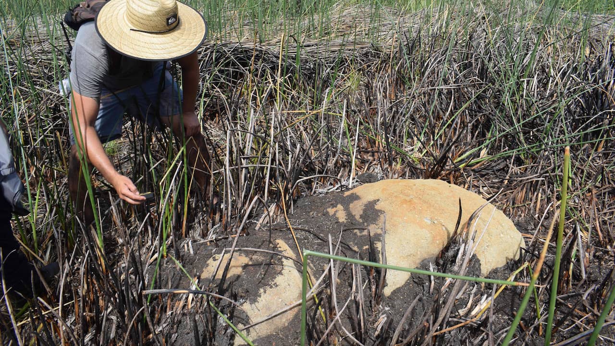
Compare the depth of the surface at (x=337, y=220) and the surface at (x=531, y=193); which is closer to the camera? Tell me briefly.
the surface at (x=337, y=220)
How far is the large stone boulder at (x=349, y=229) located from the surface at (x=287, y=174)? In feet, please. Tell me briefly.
Looks like 1.1 feet.
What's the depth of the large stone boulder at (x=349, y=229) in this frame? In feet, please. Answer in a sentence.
It's 5.8 feet away.
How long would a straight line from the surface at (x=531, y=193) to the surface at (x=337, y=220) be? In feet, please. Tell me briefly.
Around 3.4 feet.
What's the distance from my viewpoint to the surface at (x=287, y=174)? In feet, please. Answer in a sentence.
The surface at (x=287, y=174) sits about 6.4 feet away.
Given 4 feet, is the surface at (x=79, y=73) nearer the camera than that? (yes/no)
No
